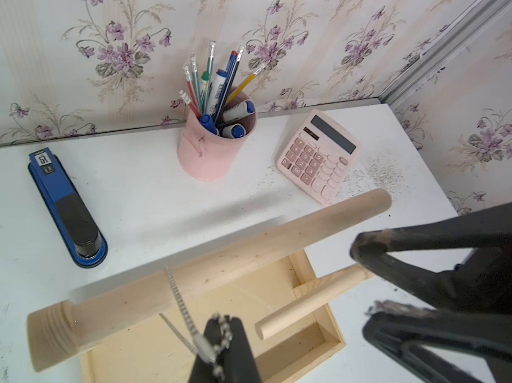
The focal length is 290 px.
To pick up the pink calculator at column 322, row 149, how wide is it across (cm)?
About 11.9 centimeters.
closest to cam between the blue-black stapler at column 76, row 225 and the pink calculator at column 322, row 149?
The blue-black stapler.
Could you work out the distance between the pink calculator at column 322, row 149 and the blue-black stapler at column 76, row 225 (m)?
About 0.423 meters.
